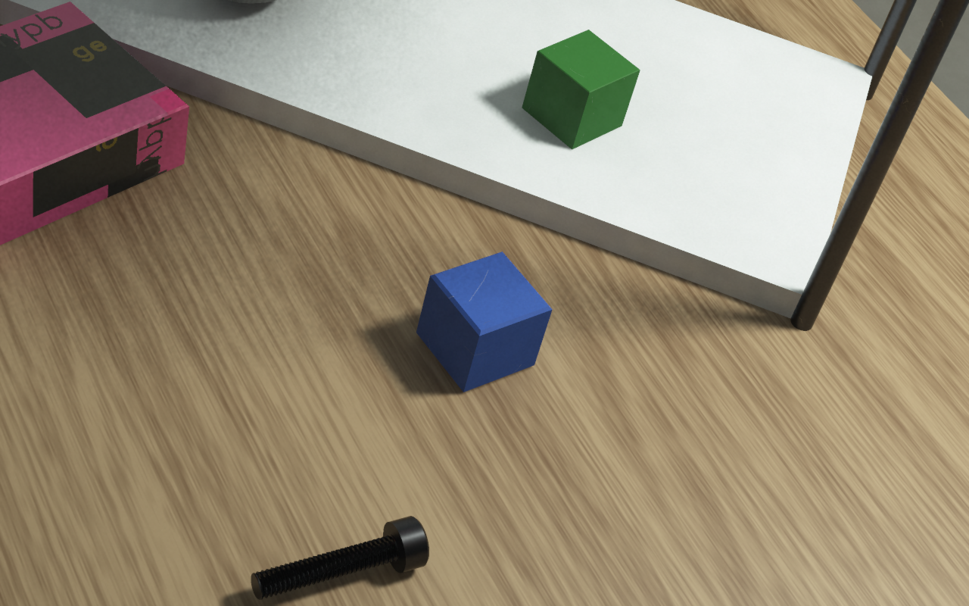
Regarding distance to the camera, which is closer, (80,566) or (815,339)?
(80,566)

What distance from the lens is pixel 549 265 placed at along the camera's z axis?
594 mm

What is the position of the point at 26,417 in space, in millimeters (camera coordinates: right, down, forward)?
(-138, 34, 502)

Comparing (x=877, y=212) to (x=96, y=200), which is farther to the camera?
(x=877, y=212)

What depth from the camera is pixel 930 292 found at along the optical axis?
0.625 meters

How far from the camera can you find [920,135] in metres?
0.695

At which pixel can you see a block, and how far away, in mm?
[580,89], 606 mm

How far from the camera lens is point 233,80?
24.11 inches

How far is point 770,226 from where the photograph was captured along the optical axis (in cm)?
61.4

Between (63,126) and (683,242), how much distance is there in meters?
0.219

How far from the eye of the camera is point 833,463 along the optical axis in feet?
1.816

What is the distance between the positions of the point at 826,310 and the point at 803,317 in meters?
0.018

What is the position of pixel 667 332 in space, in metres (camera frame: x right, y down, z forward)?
(0.064, 0.010, 0.582)

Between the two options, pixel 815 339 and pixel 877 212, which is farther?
pixel 877 212

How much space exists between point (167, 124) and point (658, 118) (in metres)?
0.192

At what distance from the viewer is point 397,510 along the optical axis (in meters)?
0.505

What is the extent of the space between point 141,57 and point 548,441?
215 millimetres

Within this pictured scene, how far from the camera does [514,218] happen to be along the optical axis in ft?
1.995
